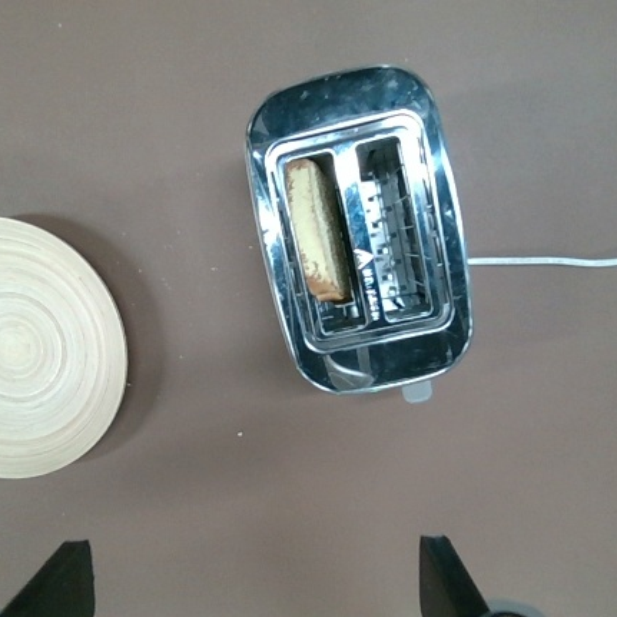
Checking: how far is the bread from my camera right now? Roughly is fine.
approx. 43 cm

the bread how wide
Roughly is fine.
approx. 4 cm

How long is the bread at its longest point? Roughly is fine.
approx. 11 cm

